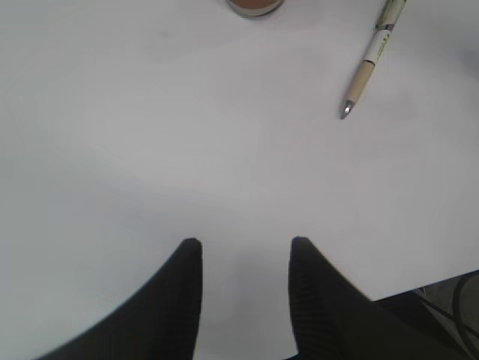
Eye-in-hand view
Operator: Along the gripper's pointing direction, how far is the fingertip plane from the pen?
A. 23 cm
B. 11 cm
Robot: A
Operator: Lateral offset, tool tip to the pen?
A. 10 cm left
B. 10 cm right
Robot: B
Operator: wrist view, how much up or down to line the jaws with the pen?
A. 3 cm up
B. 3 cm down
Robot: A
